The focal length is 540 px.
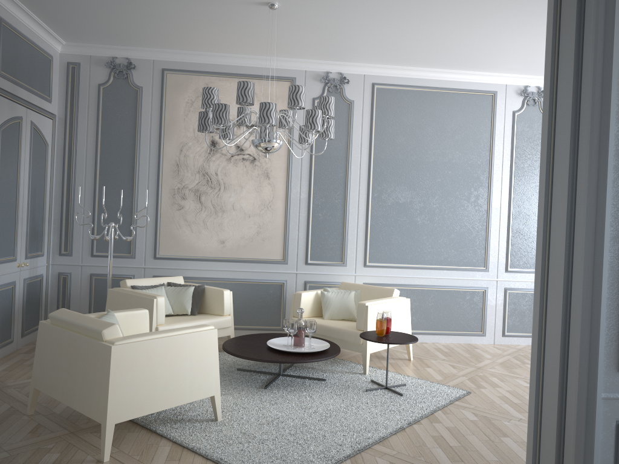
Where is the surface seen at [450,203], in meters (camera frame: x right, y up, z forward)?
(1.43, 0.20, 5.43)

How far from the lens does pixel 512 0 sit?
3645 mm

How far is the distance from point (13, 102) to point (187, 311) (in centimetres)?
216

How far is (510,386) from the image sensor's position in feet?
13.3

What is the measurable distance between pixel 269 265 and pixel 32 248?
2.13 metres

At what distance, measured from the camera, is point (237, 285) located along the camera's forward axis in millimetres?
5250

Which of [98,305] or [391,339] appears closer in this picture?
[391,339]

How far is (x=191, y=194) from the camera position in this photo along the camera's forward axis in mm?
5200

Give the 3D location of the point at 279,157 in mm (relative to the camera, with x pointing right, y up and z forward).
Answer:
(-294, 642, 5273)

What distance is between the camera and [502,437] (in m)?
3.05

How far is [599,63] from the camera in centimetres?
174

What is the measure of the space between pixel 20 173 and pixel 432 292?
154 inches

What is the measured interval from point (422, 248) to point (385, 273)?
0.46 meters

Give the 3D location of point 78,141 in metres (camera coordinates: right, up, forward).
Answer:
(-2.20, 0.78, 5.10)

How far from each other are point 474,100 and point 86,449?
15.1ft

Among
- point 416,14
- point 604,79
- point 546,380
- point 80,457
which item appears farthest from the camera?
point 416,14

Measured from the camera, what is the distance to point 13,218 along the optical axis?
430 cm

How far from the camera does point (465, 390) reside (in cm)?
386

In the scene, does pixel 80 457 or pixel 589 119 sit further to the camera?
pixel 80 457

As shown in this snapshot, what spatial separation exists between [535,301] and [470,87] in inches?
152

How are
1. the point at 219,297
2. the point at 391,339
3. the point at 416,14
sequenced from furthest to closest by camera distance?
1. the point at 219,297
2. the point at 416,14
3. the point at 391,339

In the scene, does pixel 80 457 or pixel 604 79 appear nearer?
pixel 604 79

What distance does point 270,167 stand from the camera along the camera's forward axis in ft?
17.3
